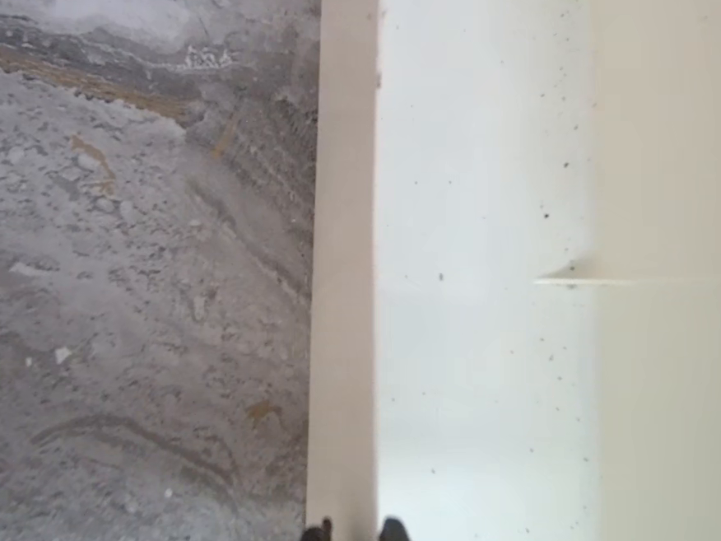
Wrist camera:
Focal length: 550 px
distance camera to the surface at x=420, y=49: 15.5 cm
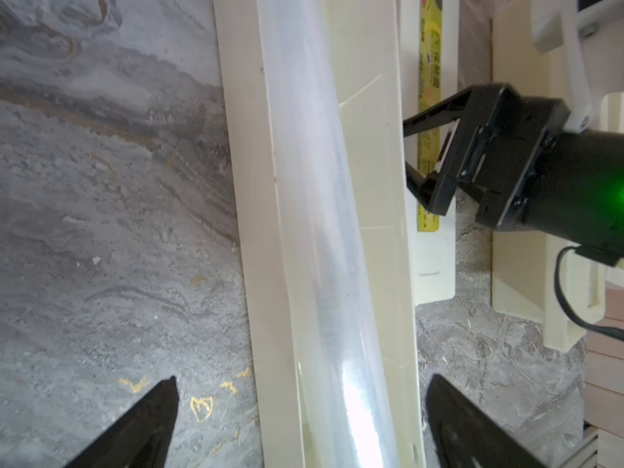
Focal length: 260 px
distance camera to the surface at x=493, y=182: 15.1 cm
